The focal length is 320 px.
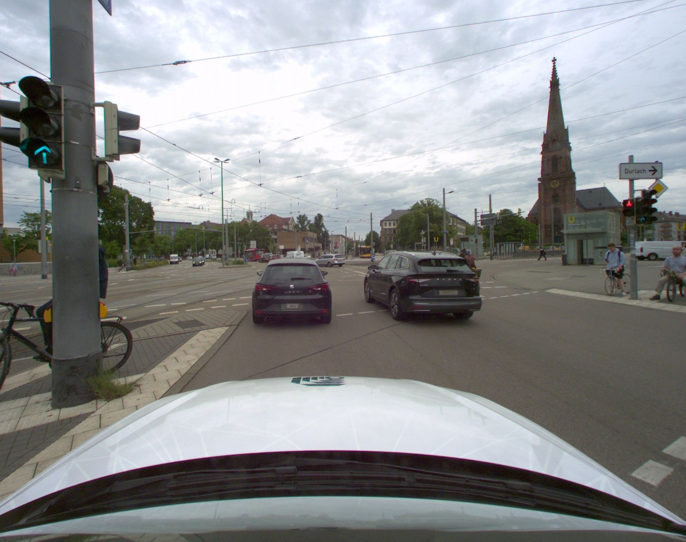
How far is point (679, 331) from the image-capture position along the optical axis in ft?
23.3

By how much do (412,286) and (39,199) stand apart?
125 ft

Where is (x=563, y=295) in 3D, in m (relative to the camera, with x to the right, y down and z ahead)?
(7.92, 0.84, 12.71)

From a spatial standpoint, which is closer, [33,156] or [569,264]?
[33,156]

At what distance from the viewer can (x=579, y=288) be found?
556 inches

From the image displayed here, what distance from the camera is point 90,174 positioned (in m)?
3.18

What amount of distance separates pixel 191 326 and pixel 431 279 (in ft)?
16.7

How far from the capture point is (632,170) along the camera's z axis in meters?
10.9

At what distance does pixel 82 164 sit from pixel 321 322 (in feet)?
15.5

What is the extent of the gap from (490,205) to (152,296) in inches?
1799

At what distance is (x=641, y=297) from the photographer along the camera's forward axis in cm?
1150

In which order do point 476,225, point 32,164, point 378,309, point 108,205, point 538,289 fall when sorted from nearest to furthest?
point 32,164, point 378,309, point 538,289, point 476,225, point 108,205

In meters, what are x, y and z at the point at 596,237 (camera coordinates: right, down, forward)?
(19.88, -2.67, 27.76)

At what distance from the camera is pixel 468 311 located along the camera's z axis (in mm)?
7029

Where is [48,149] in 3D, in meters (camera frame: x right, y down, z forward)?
(-2.80, -1.13, 2.76)

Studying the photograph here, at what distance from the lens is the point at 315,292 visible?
643 cm

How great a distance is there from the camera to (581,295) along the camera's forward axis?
12370mm

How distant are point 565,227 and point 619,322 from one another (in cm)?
2501

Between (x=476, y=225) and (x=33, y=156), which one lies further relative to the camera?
(x=476, y=225)

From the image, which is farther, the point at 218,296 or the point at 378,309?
the point at 218,296

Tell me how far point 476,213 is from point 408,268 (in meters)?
41.8

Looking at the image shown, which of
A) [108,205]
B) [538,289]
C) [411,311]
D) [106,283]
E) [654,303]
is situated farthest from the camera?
[108,205]

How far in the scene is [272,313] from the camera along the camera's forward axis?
20.4 feet
